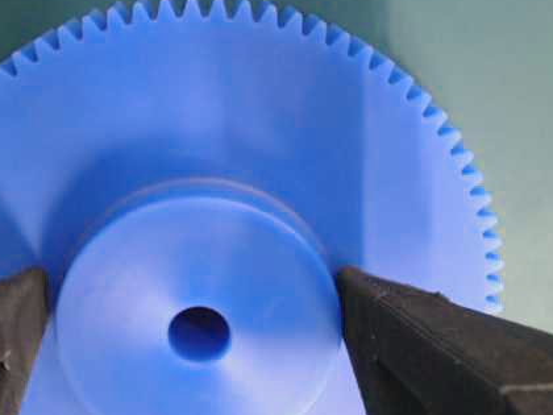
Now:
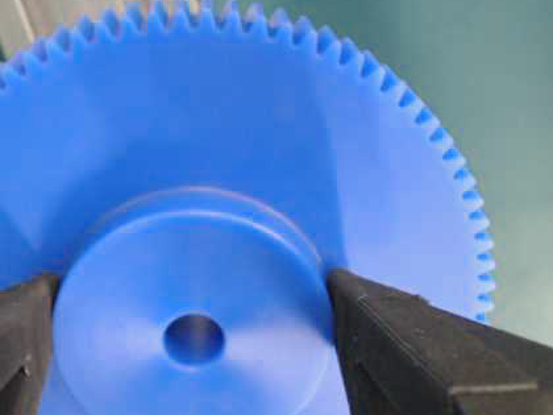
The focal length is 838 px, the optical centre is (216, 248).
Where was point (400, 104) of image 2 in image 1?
moved
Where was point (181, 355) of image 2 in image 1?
moved
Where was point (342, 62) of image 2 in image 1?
moved
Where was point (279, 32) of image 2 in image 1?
moved
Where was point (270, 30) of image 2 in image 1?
moved
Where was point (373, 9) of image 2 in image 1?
out of view
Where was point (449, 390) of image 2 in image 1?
on the gripper
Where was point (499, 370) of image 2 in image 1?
on the gripper
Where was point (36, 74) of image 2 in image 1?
moved
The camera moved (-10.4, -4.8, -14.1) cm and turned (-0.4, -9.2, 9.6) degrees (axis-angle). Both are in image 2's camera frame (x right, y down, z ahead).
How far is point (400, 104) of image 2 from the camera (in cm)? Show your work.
Match in image 1: it moved, so can't triangulate
Depth by eye ≈ 15.3 cm
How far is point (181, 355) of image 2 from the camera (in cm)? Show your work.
Match in image 1: it moved, so can't triangulate
Depth by eye ≈ 16.1 cm
